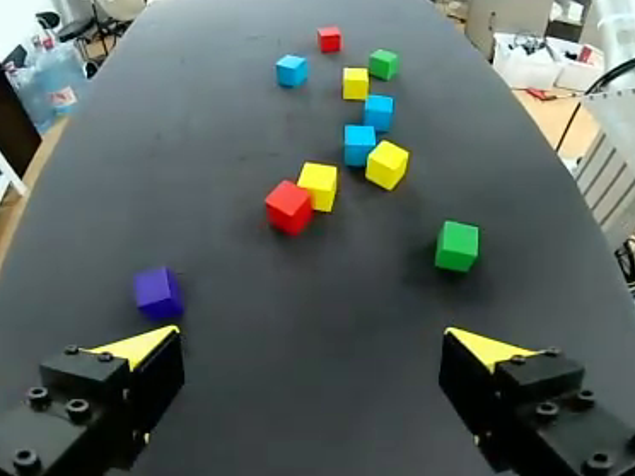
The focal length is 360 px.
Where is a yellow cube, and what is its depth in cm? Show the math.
Location: (318, 178)
Edges: (314, 208), (320, 164)
Size in pixels = √((320 - 314)² + (208 - 164)²) = 44 px
Physical size ≈ 4.0 cm
Distance from the camera = focal length · physical size / size in pixels = 360 · 4.0 / 44 = 32.7 cm
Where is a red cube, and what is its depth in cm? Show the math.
Location: (291, 202)
Edges: (269, 198), (310, 218)
Size in pixels = √((310 - 269)² + (218 - 198)²) = 46 px
Physical size ≈ 4.1 cm
Distance from the camera = focal length · physical size / size in pixels = 360 · 4.1 / 46 = 32.1 cm
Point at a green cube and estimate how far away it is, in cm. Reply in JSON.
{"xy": [458, 238], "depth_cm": 27.7}
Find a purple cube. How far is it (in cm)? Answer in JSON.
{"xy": [159, 297], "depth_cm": 25.2}
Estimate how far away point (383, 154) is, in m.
0.338
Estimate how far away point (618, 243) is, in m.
0.617
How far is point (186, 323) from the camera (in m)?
0.268
